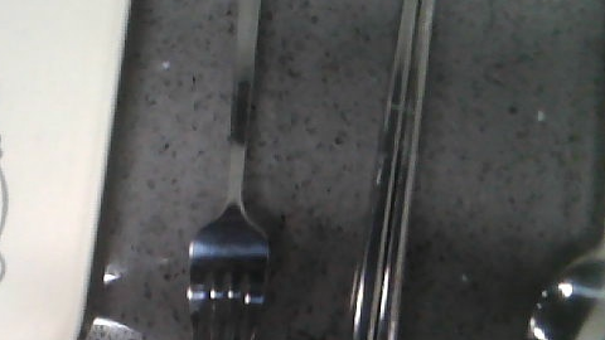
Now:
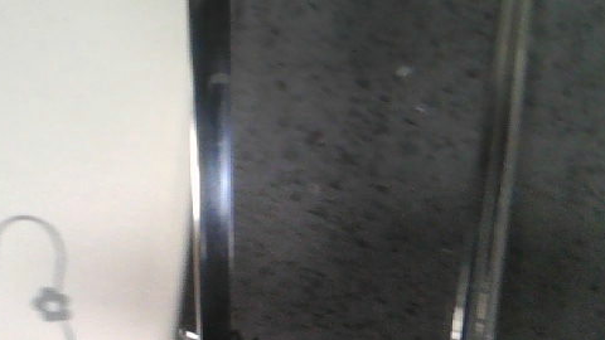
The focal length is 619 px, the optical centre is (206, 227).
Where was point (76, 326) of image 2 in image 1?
[7, 165]
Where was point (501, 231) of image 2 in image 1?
[427, 58]
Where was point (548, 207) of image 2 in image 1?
[472, 33]
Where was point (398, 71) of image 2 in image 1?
out of view
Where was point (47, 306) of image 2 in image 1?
out of view
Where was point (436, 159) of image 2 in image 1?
out of view
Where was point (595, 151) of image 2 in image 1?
out of view
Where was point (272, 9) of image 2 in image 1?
out of view
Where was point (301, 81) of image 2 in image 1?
out of view
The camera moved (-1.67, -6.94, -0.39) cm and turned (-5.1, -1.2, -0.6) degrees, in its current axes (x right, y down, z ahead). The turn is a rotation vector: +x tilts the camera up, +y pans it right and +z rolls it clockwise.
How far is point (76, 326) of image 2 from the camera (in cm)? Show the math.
Match in image 1: (7, 165)
Lens distortion: small
Corrected for the turn = (7, 165) rotated by (5.1, 1.2, 0.6) degrees = (20, 107)
Disparity in y = 107 - 326 = -219 px
Pixels from centre = 107 - 227 = -120 px
Depth = (focal length * move down - pixels from centre * move ahead) / disparity = (619 * (-6.94) - (-120) * (-0.39)) / (-219) = (-4295.86 - 46.8) / (-219) = -4342.66 / (-219) = 19.8 cm
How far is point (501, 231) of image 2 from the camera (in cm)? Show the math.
Match in image 1: (427, 58)
Lens distortion: small
Corrected for the turn = (427, 58) rotated by (5.1, 1.2, 0.6) degrees = (451, -2)
Disparity in y = -2 - 231 = -233 px
Pixels from centre = -2 - 227 = -229 px
Depth = (focal length * move down - pixels from centre * move ahead) / disparity = (619 * (-6.94) - (-229) * (-0.39)) / (-233) = (-4295.86 - 89.31) / (-233) = -4385.17 / (-233) = 18.8 cm
